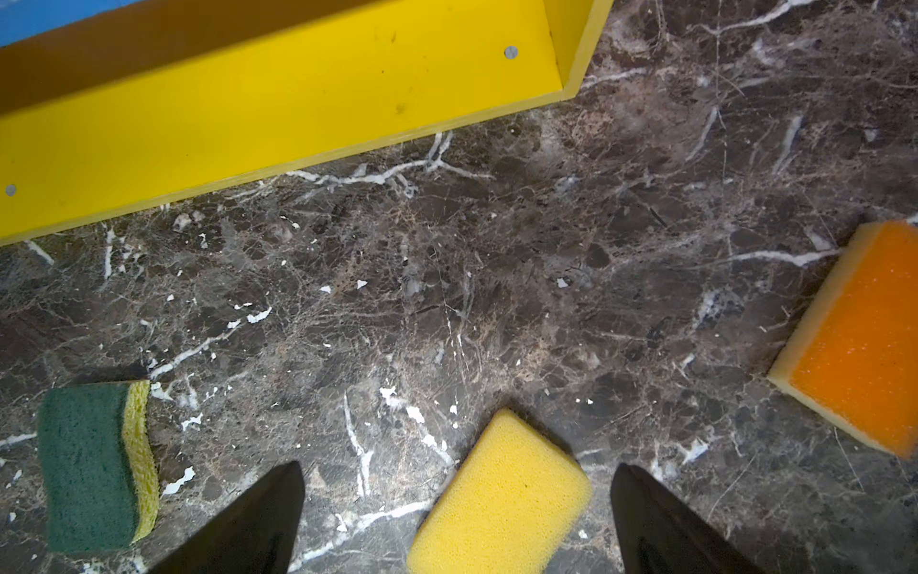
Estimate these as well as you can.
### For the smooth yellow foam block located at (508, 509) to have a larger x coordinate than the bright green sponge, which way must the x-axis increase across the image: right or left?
right

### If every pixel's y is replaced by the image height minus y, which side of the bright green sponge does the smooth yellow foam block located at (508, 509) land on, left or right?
right

